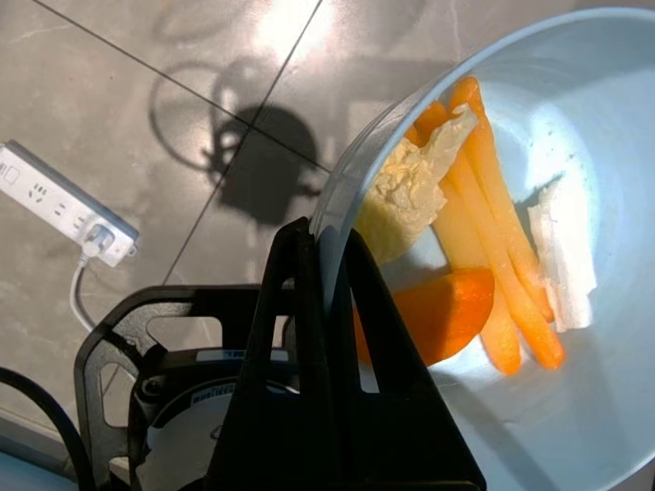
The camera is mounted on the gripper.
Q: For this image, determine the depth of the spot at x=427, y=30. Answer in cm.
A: 67.7 centimetres
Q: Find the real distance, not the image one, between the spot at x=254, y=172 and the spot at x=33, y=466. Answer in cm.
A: 62.8 centimetres
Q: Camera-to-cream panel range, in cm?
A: not found
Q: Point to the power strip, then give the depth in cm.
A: x=60, y=205, 64.9 centimetres
